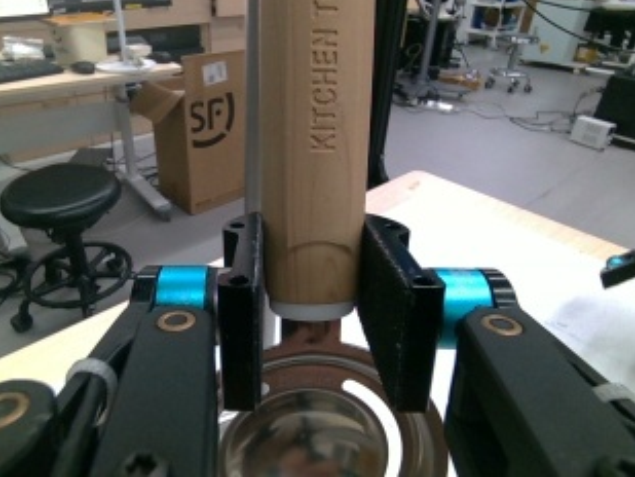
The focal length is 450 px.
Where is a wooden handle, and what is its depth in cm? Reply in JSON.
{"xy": [317, 138], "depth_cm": 8.9}
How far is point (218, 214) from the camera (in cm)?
199.3
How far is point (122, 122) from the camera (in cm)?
205.5
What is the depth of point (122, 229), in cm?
185.1
